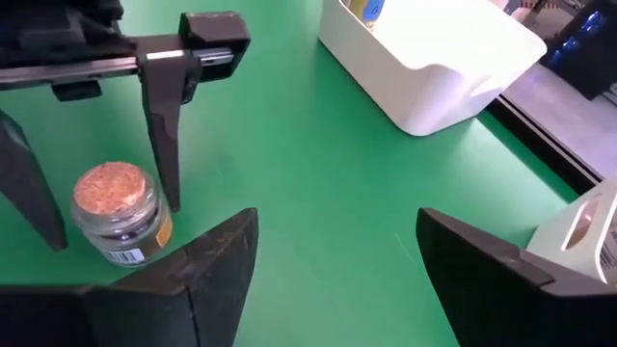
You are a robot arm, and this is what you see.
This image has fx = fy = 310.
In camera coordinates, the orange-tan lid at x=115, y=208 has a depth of 0.14 m.
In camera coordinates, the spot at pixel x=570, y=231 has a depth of 0.21 m.
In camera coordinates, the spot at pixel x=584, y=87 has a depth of 2.20 m.
